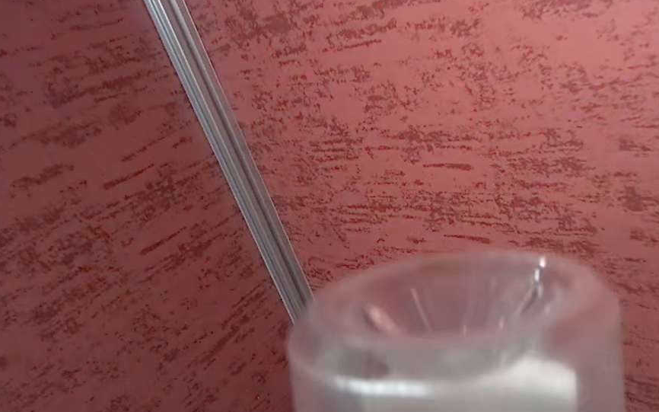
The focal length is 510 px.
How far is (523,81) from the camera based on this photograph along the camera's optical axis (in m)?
0.43

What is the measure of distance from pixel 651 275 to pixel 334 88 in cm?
39.0

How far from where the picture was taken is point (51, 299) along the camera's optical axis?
26.98 inches

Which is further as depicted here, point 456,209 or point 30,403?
point 30,403

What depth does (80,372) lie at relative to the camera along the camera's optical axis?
0.70 metres

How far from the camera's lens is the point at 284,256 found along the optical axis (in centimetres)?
84.4

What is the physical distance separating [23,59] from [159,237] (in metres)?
0.23

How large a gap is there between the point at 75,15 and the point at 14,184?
193mm

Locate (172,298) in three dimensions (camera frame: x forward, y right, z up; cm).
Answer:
(77.0, -19.4, -11.6)

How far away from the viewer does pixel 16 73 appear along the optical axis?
66.7 cm

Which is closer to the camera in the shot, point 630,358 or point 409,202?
point 630,358

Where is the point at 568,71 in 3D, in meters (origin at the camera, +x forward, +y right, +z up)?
(0.395, 0.199, 0.106)

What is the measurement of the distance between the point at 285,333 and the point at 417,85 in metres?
0.50

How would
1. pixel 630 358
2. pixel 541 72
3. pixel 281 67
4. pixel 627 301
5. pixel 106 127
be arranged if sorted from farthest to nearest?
pixel 106 127, pixel 281 67, pixel 630 358, pixel 627 301, pixel 541 72

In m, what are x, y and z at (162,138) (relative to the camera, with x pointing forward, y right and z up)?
(0.764, -0.203, 0.082)

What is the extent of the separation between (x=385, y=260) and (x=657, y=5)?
0.45m

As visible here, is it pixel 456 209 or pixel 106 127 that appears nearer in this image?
pixel 456 209

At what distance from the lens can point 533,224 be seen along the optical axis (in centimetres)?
49.3

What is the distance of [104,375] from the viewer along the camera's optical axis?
0.72 metres

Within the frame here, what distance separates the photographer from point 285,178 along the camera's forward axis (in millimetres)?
759

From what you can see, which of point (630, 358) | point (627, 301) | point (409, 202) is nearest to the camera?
point (627, 301)

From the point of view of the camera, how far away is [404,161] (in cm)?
58.0

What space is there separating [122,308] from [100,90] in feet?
0.81
